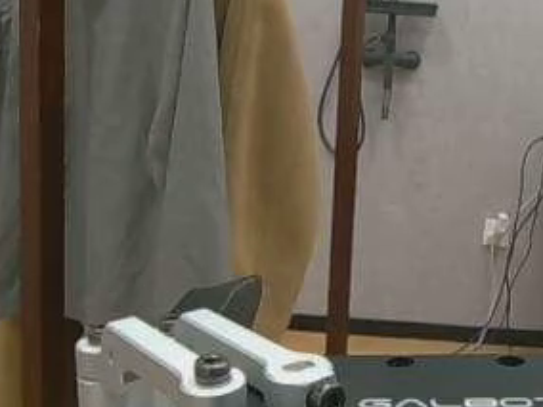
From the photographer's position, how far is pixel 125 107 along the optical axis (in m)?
0.955

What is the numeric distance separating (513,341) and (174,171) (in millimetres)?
1938

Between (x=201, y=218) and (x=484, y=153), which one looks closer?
(x=201, y=218)

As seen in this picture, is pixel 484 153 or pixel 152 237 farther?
pixel 484 153

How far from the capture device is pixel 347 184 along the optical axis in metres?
1.623

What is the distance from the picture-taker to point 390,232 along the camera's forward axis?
2.553 metres

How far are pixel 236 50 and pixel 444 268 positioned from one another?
5.916 feet

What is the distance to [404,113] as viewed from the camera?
8.044 feet

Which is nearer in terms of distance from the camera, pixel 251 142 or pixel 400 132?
pixel 251 142

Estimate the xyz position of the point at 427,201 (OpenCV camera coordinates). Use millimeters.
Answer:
(525, -4, 2505)

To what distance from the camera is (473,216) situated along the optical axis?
2489 millimetres

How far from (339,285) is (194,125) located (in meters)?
0.896

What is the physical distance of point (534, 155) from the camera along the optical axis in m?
2.391

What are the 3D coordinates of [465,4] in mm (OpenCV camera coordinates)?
(625, -641, 2332)

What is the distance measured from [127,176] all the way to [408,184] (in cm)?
166.4

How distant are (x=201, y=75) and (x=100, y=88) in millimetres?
163

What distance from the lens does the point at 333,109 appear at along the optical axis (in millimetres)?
2485

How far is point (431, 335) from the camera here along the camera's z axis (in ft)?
8.537

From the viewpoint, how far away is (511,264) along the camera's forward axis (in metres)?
2.484

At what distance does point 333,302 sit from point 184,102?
0.918m

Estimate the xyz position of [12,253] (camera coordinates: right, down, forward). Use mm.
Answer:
(-357, 66, 1144)
